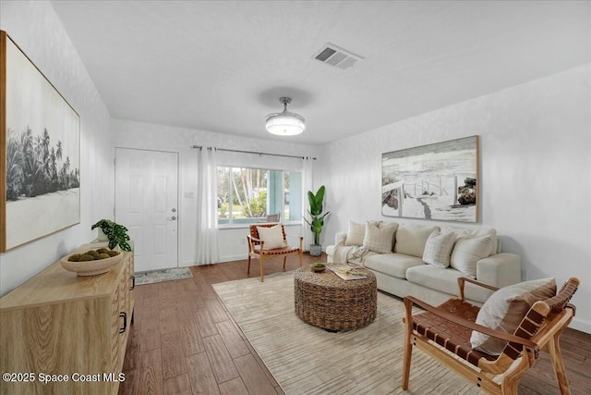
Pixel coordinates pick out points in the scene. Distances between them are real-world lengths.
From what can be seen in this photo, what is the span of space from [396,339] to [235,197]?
13.3 feet

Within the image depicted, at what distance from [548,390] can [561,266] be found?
1.45 m

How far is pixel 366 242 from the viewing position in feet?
13.0

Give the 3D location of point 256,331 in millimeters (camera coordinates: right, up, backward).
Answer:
(-379, -1293, -2514)

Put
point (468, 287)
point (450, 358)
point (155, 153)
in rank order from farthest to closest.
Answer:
point (155, 153) → point (468, 287) → point (450, 358)

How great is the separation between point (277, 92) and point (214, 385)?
9.56 ft

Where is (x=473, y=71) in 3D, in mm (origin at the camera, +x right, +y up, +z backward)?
(1783, 1260, -2611)

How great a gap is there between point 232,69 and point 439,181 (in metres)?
3.04

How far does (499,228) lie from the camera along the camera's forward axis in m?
3.08

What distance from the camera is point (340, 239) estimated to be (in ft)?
14.2

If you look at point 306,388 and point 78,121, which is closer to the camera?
point 306,388

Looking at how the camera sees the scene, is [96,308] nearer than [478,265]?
Yes

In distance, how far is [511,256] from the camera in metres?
2.75

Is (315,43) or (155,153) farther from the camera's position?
(155,153)

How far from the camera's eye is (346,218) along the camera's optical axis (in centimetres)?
538

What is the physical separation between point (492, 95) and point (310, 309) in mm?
3269

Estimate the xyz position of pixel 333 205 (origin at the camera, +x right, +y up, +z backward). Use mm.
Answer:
(848, -184, -5758)

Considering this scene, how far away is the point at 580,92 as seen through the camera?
2.50 m

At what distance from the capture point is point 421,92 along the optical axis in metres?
3.12

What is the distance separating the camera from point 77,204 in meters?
2.21

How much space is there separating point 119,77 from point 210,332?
278 centimetres

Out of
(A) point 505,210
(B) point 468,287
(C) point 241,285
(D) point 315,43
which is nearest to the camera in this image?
(D) point 315,43

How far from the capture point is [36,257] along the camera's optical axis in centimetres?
154
